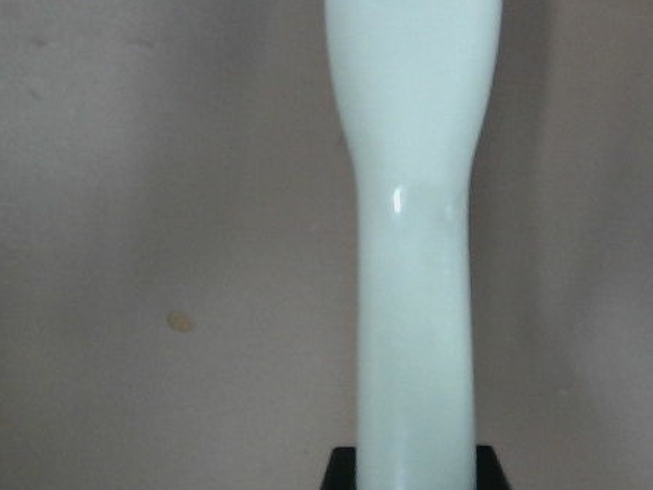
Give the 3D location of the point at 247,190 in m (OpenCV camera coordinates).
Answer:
(-0.029, -0.020, 0.256)

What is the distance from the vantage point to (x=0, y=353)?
0.27 metres

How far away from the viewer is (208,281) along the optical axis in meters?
0.26

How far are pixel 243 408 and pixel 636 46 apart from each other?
20.2 cm

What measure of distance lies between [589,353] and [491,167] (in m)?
0.08

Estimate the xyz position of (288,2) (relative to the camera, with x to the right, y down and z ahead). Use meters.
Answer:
(-0.013, -0.087, 0.246)

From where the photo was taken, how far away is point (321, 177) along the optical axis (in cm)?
25.5

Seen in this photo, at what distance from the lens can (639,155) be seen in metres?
0.25

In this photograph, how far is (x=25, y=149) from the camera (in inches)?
10.03

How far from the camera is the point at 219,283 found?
0.26m

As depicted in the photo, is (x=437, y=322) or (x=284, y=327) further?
(x=284, y=327)

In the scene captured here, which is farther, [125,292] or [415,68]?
[125,292]

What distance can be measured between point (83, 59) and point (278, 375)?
5.39 inches

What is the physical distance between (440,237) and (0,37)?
0.19 metres

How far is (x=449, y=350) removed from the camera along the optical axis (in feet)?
0.47

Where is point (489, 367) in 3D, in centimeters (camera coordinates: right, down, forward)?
(6.4, 4.8, 26.5)

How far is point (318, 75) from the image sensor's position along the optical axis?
25.0cm

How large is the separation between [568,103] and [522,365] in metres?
0.10

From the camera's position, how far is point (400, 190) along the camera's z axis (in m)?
0.14

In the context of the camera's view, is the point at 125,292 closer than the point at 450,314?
No

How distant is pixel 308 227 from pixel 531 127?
92 mm
